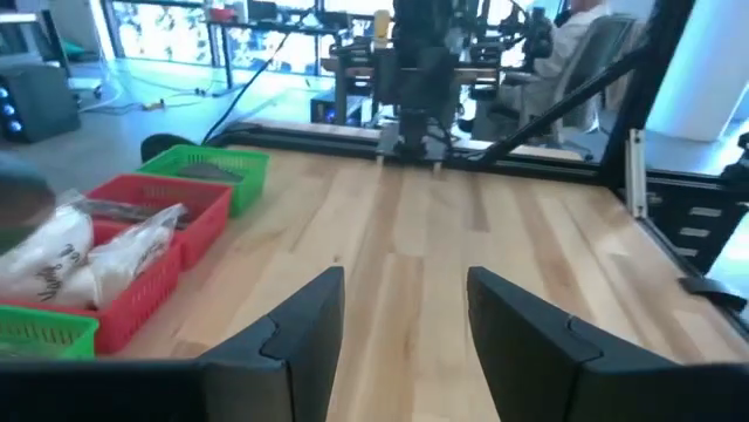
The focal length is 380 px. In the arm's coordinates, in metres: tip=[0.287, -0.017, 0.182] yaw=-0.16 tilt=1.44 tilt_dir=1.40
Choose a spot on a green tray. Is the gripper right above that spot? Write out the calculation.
Green tray: at (40, 333)
Spot straight below the gripper: below the picture
Gap right in the picture ≈ -0.251 m
Gap up in the picture ≈ 0.116 m
Picture right, in the arm's axes = (cos(yaw), sin(yaw)) = (cos(-0.16), sin(-0.16)) = (0.987, -0.159)
Picture up, in the arm's axes = (-sin(yaw), cos(yaw)) = (0.159, 0.987)
Move = gap right × picture right + gap up × picture up = -0.251 × (0.987, -0.159) + 0.116 × (0.159, 0.987) = (-0.229, 0.154) m
New position = tip + move = (0.287, -0.017) + (-0.229, 0.154) = (0.058, 0.137) m
Length of the move = √((-0.229)² + 0.154²) = 0.276 m
Lined up (within 0.02 m)? 0.276 ≥ 0.02, so no
